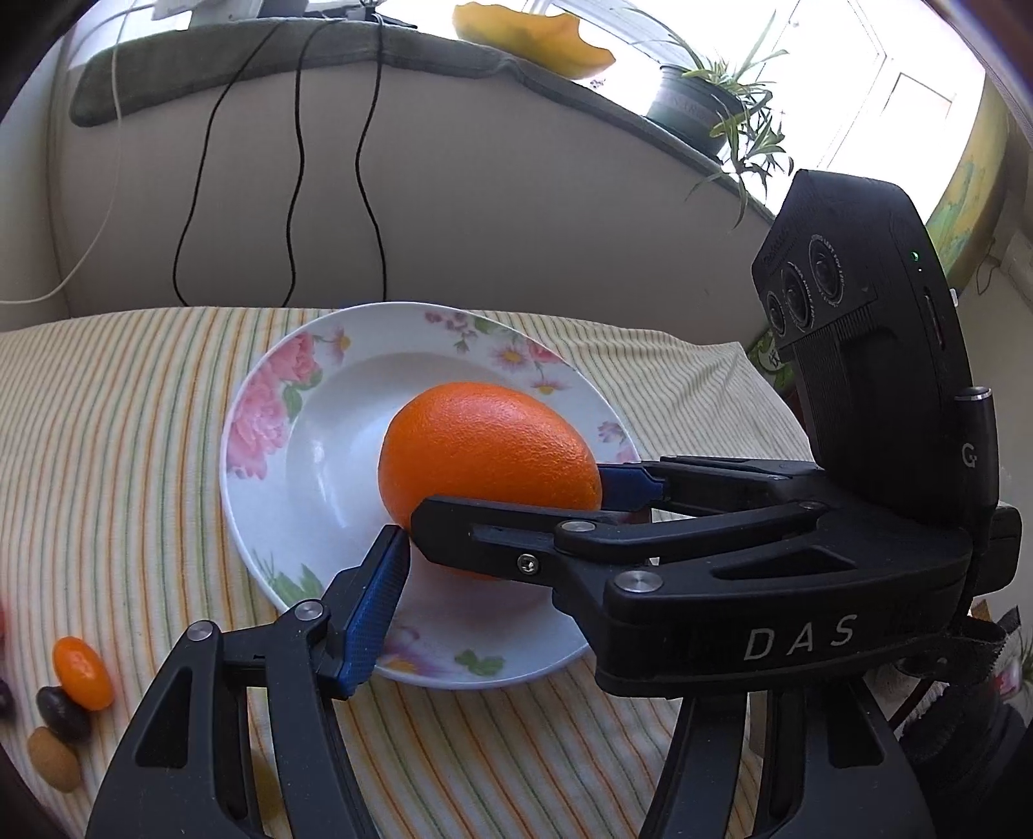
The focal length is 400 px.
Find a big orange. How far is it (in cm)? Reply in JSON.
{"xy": [464, 438], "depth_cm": 10.8}
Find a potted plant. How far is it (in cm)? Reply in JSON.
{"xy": [733, 129], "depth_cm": 28.4}
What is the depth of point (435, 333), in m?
0.199
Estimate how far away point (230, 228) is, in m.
0.258
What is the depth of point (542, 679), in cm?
13.3
